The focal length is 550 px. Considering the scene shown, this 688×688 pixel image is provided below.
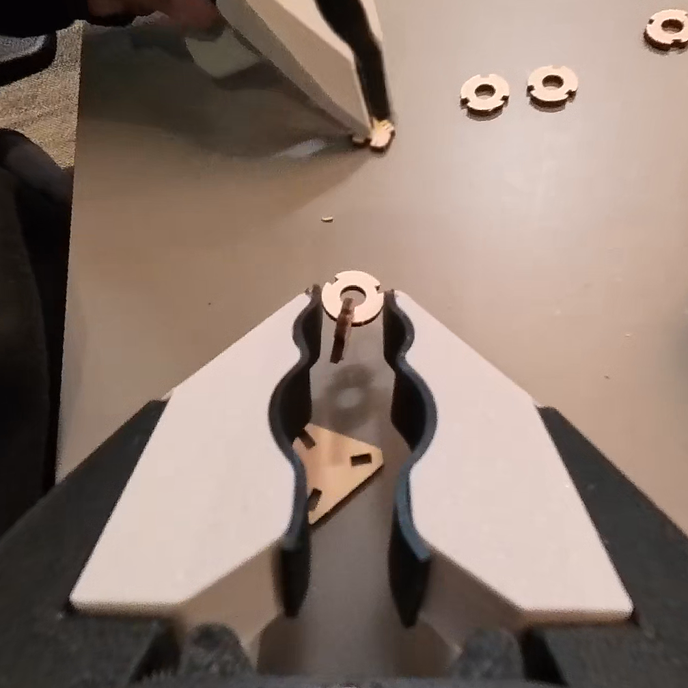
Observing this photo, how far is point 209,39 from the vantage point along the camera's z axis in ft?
0.660

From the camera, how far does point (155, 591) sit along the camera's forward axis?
6.5cm

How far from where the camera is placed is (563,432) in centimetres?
8.8

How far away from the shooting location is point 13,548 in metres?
0.070

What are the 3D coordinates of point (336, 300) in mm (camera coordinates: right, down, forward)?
(-2, -12, 152)

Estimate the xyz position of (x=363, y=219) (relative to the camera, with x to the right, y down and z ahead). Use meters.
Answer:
(0.007, -0.044, 0.193)

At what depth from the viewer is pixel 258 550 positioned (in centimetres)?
7.0

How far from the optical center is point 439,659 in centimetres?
13.7

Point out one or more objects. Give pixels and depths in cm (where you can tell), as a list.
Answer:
- notched wooden ring [352, 296]
- small wooden peg [341, 338]: 15.3 cm

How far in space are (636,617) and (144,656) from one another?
0.055m

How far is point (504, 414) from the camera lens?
0.300ft

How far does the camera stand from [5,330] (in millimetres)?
181
